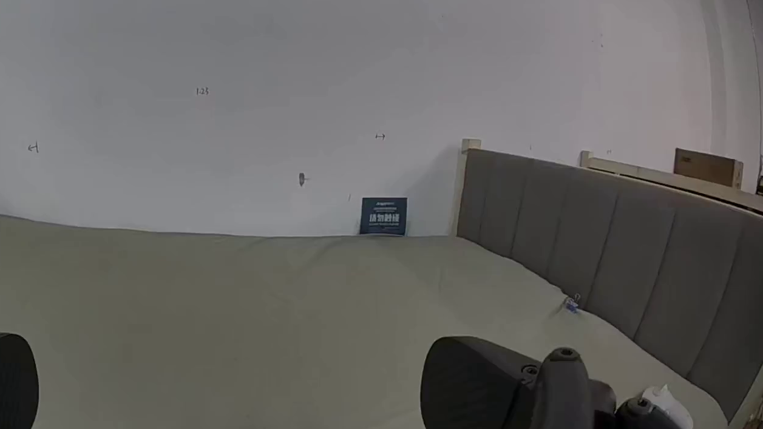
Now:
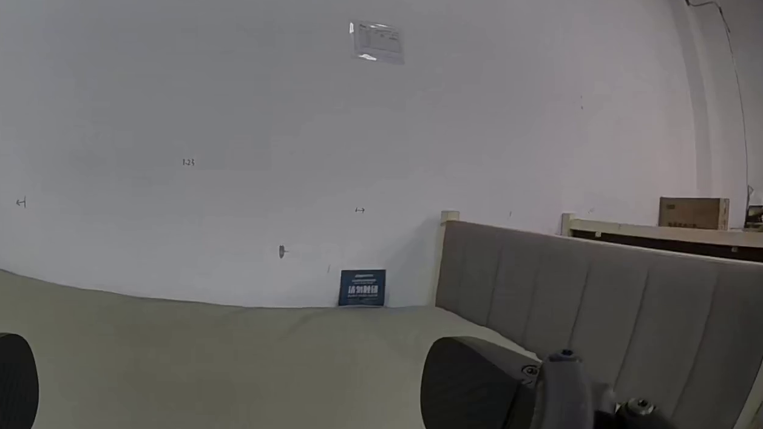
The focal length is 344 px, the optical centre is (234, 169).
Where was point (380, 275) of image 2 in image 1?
[402, 203]
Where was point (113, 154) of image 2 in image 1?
[123, 88]
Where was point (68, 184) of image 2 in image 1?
[79, 123]
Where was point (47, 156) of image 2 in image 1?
[55, 97]
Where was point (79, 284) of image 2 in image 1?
[97, 224]
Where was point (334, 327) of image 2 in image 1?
[354, 259]
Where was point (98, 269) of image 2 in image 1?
[114, 207]
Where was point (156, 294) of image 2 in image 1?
[175, 229]
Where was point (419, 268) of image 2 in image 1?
[439, 198]
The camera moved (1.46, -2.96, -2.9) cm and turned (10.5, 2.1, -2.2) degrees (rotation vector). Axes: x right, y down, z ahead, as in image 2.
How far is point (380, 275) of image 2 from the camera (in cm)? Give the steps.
In image 1: (402, 203)
Lens distortion: too large to triangulate
Depth ≈ 114.3 cm
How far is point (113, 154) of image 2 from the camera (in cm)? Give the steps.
In image 1: (123, 88)
Lens distortion: small
Corrected for the turn = (123, 88) rotated by (-10.5, -2.1, 2.2) degrees = (114, 148)
Parallax in y = 148 - 154 = -6 px, too small to triangulate
Depth ≈ 115.0 cm
